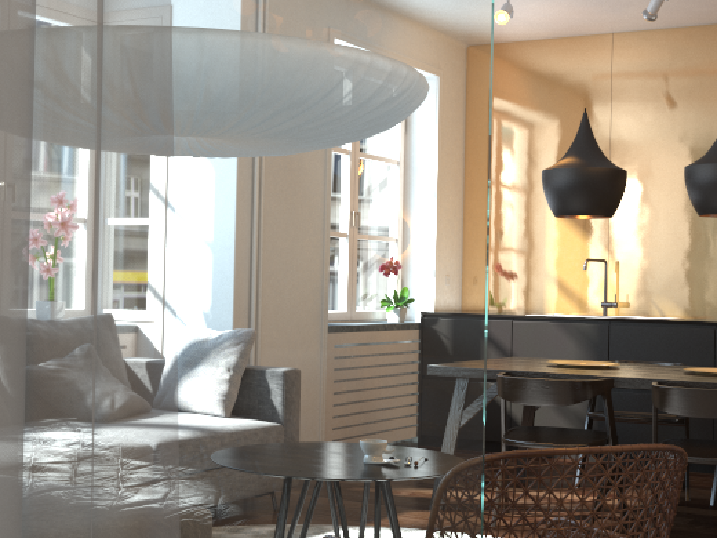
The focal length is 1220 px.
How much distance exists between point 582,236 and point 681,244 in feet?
2.19

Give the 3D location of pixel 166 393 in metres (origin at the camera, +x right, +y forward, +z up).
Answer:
(-0.17, 1.08, -0.11)

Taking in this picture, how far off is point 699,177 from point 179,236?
397 cm

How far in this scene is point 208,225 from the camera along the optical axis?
209cm

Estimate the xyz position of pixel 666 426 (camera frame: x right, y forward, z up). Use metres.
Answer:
(1.83, 7.32, -0.94)

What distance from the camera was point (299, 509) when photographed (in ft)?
6.52

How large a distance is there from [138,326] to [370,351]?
0.84m

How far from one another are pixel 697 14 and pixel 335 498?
6.42 metres

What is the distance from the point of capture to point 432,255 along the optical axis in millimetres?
1882

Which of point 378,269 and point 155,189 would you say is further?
point 378,269

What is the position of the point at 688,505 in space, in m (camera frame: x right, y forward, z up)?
(1.63, 6.11, -1.17)

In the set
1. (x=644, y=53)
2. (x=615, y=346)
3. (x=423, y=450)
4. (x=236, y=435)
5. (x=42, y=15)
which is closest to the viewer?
(x=42, y=15)

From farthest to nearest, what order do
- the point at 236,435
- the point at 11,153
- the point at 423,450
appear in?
1. the point at 236,435
2. the point at 423,450
3. the point at 11,153

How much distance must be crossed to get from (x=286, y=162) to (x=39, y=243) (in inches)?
39.5

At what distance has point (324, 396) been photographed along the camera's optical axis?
77.5 inches

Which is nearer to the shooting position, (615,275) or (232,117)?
(232,117)

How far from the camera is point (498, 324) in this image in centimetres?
786

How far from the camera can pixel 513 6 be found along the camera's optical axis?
7524 mm

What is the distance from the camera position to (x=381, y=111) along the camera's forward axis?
1932 mm

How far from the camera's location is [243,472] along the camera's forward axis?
204 centimetres

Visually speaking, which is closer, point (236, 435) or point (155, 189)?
point (155, 189)

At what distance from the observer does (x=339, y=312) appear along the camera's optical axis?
1960mm

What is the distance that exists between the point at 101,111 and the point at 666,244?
7.34 meters
